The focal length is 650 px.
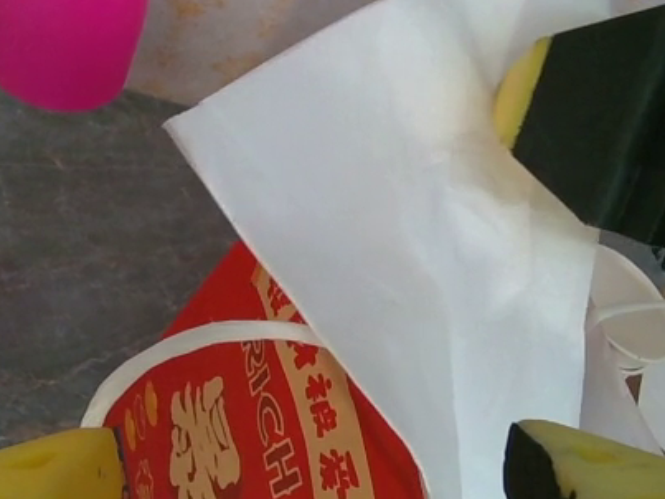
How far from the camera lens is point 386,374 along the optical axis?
17.5 cm

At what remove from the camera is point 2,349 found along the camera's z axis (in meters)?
0.39

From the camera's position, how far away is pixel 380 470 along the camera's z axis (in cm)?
17.8

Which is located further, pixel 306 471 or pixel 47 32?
pixel 47 32

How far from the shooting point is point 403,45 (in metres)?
0.19

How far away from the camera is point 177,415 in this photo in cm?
28.5

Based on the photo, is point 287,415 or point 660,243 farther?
point 287,415

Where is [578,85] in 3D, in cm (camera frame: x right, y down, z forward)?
(6.7, -4.5, 17.7)

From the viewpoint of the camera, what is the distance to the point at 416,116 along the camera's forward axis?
19.2 cm

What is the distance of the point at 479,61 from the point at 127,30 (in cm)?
19.6

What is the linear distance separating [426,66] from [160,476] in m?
0.22

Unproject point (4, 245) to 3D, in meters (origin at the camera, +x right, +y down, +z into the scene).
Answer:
(-0.222, -0.003, 0.426)

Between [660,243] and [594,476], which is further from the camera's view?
[660,243]

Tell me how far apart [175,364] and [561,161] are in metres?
0.19

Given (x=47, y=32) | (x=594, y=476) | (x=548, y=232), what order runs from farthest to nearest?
1. (x=47, y=32)
2. (x=548, y=232)
3. (x=594, y=476)

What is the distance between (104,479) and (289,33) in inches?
20.60

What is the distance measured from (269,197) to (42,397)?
0.29 metres

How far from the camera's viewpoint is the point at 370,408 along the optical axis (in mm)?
182

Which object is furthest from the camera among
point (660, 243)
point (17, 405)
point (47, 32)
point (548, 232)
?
point (17, 405)

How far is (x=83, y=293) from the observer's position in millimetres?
438

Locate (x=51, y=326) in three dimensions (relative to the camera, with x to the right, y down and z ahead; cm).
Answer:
(-18.2, 5.0, 41.4)

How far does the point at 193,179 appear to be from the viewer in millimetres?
543

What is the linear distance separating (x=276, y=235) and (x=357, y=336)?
3.5cm
